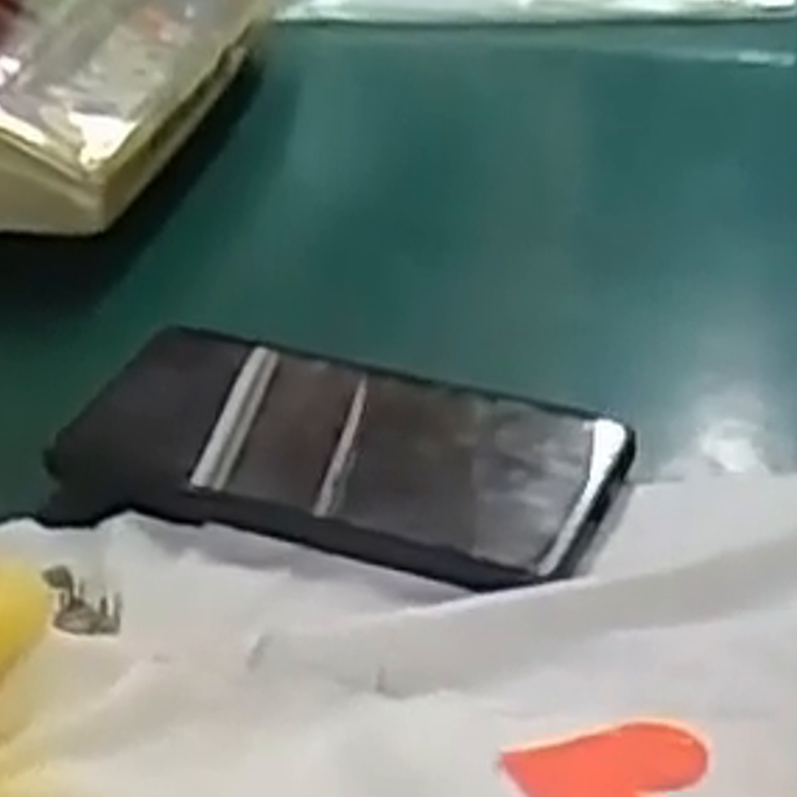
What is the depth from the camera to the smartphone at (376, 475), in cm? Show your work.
Opposite edges: (72, 418), (606, 512)
Actual size across the view ≈ 16.0 cm
Apparent size = √((606 - 72)² + (512 - 418)²) = 542 px
Focal length ≈ 1830 px
Distance = focal length · actual size / apparent size = 1830 · 16.0 / 542 = 54.0 cm
